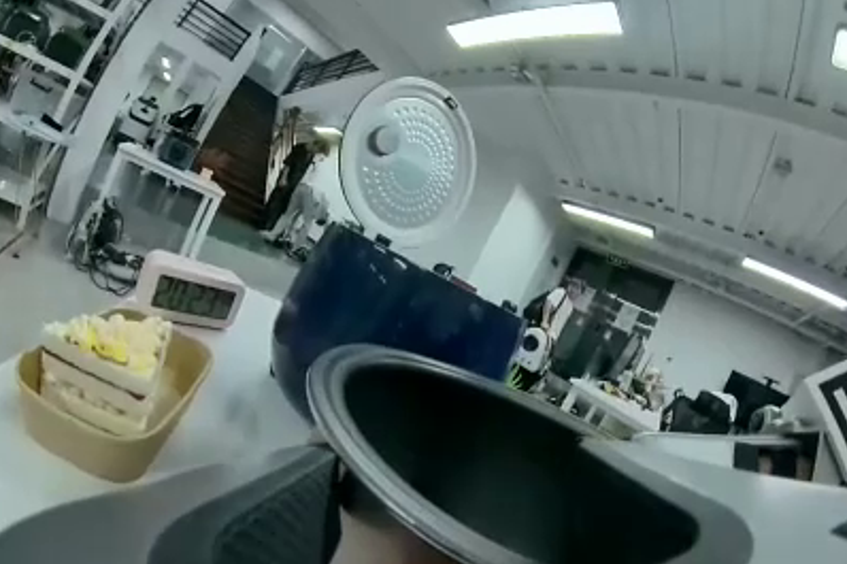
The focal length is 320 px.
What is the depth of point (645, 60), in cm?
174.2
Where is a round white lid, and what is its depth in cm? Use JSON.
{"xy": [407, 156], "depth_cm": 48.5}
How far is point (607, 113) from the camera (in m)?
2.503
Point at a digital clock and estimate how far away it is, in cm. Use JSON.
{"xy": [177, 288], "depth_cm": 32.6}
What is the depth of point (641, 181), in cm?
321.7
